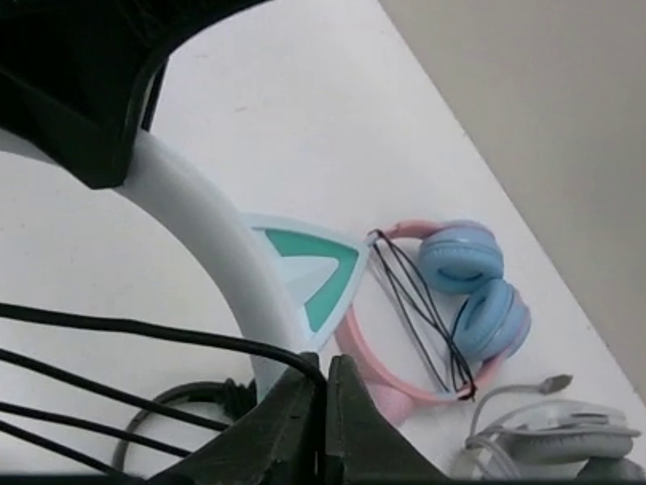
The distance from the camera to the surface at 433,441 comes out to 54.9 cm.
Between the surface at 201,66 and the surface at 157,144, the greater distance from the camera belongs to the surface at 201,66.
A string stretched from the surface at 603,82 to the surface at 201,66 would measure 42.4 cm.
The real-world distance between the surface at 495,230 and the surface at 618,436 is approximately 28.7 cm.
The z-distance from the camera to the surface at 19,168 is 46.8 cm.
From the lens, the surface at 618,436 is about 53.9 cm away.
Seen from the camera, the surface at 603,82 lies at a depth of 67.7 cm.
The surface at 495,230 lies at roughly 74.8 cm from the camera.
